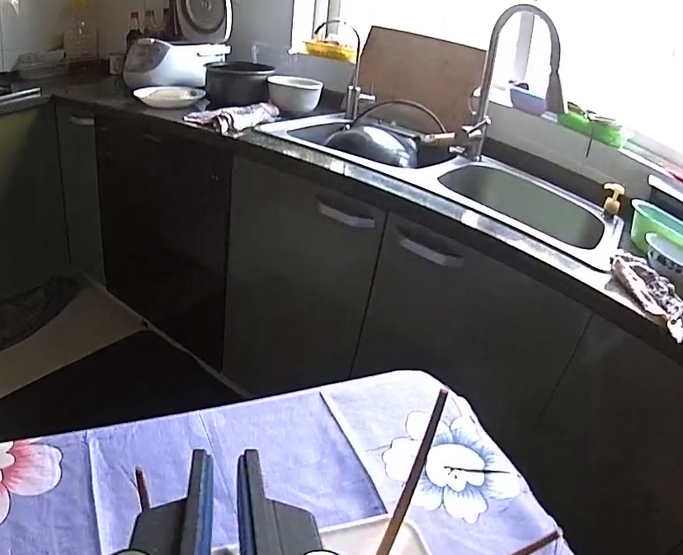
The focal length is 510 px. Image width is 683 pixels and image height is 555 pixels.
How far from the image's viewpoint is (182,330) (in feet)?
4.933

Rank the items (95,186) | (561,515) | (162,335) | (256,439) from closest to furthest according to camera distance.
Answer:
(256,439) → (561,515) → (95,186) → (162,335)

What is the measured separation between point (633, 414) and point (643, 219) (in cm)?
39.1

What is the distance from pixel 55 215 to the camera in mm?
1658

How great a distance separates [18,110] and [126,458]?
1.471 m

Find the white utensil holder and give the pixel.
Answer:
(409, 548)

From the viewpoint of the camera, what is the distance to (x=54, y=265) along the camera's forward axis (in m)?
1.744

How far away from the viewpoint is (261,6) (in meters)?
1.552

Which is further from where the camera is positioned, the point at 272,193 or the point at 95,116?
the point at 95,116

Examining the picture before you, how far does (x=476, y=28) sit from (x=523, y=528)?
1.350 metres

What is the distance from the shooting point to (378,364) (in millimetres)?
1047

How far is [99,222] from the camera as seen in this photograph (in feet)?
5.092

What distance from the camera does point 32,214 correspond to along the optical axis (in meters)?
1.563

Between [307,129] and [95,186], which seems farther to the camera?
[95,186]

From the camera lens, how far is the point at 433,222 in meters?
0.860

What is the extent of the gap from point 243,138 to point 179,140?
0.710 ft

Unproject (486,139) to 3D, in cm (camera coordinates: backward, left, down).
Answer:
(-130.0, -40.0, -37.1)

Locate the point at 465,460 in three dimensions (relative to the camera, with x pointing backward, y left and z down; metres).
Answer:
(-0.483, -0.133, 0.179)
